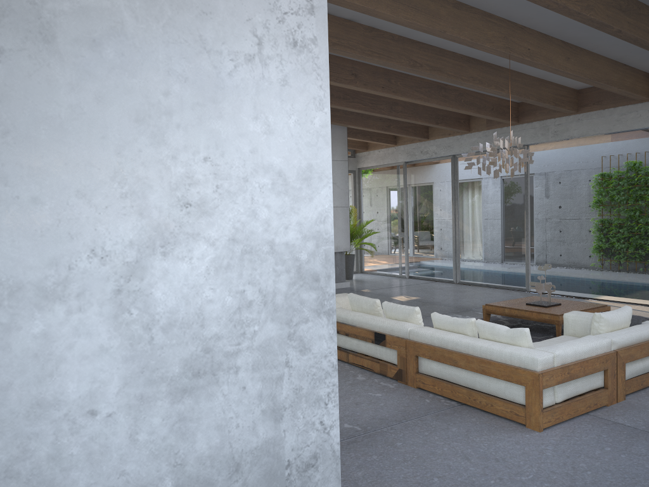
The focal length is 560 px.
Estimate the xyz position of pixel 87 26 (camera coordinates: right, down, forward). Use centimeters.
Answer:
(-60, -55, 143)

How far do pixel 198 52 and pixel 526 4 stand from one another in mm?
5635

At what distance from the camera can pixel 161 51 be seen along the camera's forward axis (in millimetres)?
1533

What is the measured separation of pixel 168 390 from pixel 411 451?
253cm

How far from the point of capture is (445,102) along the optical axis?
931 cm

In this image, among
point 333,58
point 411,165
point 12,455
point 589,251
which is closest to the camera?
point 12,455

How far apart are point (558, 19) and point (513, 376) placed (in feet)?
14.8

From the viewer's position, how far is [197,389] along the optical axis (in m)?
1.61

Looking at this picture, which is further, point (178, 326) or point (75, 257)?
point (178, 326)

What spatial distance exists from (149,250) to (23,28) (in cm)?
62

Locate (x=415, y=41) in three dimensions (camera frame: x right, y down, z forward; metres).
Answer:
(1.19, -2.64, 7.36)

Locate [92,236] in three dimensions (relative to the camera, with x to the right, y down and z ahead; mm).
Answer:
(-596, -19, 1447)

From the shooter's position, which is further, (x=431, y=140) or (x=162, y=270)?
(x=431, y=140)

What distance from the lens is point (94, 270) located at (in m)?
1.45

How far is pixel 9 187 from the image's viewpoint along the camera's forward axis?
1342mm

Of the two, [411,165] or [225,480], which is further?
[411,165]

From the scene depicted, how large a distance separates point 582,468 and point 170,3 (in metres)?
3.37

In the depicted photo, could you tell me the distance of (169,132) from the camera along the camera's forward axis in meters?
1.55

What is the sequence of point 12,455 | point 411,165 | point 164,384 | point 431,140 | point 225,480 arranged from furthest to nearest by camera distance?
point 411,165, point 431,140, point 225,480, point 164,384, point 12,455

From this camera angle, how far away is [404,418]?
14.1 ft

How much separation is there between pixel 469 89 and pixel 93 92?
29.4ft

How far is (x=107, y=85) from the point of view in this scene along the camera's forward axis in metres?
1.46

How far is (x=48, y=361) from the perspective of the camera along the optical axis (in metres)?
1.40
